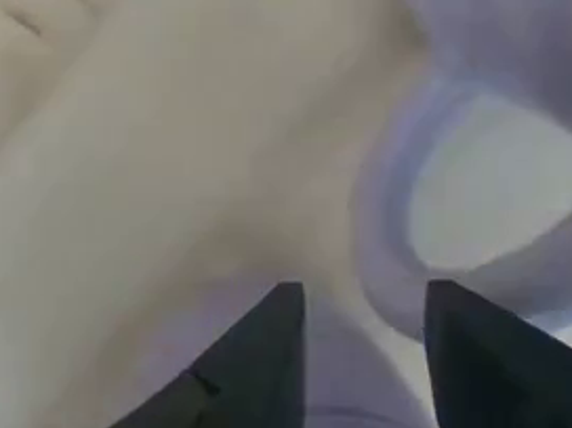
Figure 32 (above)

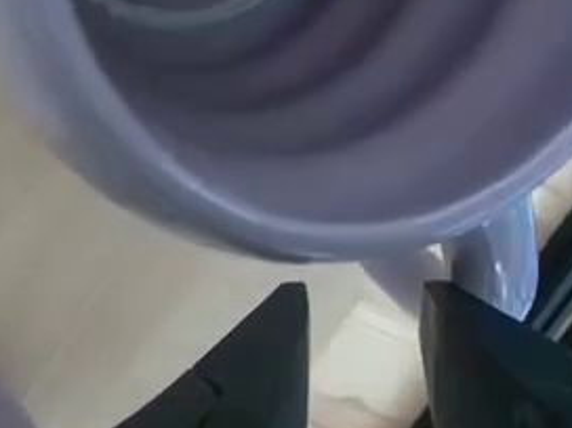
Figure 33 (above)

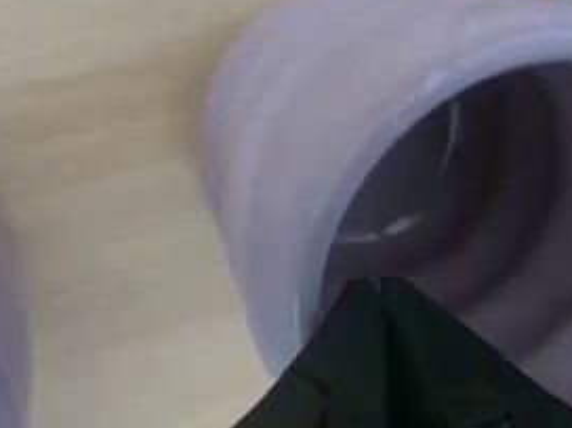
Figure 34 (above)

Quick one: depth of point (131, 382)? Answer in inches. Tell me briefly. Point (131, 382) sits about 8.6 inches away.
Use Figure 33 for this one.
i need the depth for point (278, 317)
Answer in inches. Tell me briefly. That's 3.6 inches.
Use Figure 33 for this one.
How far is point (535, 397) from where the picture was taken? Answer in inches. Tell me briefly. It's about 2.6 inches away.
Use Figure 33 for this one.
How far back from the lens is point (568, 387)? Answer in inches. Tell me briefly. Looks like 2.7 inches.
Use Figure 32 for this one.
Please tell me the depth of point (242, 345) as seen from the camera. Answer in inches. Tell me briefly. Roughly 3.2 inches.
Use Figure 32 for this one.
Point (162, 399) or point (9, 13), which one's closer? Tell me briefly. Point (162, 399) is closest.
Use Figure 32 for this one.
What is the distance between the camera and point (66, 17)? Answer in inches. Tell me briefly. 8.3 inches.
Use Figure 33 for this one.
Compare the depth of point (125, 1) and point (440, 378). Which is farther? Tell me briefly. It would be point (125, 1).
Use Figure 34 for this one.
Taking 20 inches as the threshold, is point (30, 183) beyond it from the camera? no
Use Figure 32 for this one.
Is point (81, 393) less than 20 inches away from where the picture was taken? yes
